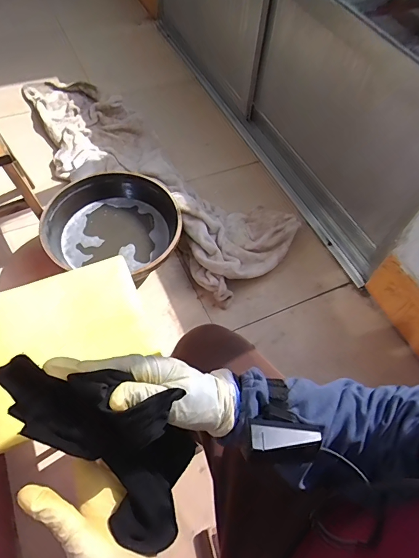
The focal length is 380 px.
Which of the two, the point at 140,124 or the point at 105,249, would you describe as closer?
the point at 105,249

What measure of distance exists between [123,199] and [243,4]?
31.00 inches

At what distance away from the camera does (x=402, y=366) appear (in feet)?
3.40

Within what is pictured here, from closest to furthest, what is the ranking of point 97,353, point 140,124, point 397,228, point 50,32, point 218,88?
point 97,353 → point 397,228 → point 140,124 → point 218,88 → point 50,32

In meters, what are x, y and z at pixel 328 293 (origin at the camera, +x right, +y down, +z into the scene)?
(0.361, 0.044, 1.150)

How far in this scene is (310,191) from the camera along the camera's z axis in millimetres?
1357

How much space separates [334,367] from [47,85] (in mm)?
1555

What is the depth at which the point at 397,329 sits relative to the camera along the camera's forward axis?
1.08 meters

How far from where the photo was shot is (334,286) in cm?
116.5

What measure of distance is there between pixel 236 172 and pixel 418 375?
0.93 meters

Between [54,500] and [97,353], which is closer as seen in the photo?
[54,500]

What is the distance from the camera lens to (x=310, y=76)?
116.8 centimetres

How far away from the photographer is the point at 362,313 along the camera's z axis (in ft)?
3.67

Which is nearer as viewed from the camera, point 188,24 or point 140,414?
point 140,414

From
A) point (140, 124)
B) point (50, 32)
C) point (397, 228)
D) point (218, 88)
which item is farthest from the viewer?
point (50, 32)

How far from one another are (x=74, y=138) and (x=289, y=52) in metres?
0.80

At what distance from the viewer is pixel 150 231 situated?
1152 millimetres

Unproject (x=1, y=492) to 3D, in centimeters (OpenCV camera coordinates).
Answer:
(-42.8, 43.9, 78.0)

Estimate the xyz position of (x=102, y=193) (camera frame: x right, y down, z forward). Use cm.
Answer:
(-32.3, -26.0, 114.6)

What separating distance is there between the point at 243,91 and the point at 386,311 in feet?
3.17

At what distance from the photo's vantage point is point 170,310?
1094mm

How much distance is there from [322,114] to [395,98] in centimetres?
33.3

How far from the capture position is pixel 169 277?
3.771 ft
